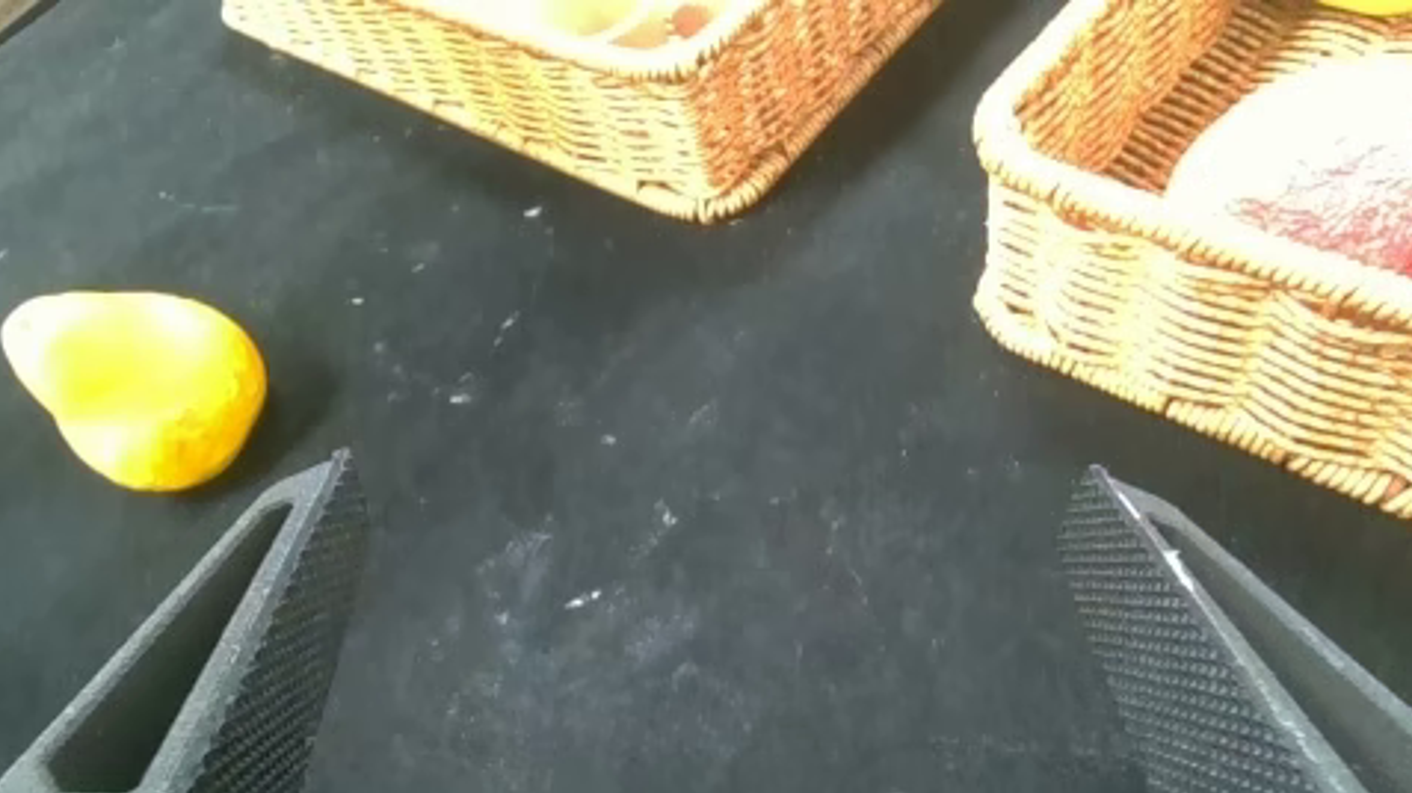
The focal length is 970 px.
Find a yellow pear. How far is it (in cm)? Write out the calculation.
Location: (137, 386)
Edge pixels: (134, 291), (134, 489)
Size in pixels = 489 - 291 = 198 px
Physical size ≈ 7.0 cm
Depth = focal length × physical size / size in pixels = 970 × 7.0 / 198 = 34.3 cm
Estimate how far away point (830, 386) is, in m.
0.306
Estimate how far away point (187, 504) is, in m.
0.366
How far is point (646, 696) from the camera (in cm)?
27.3
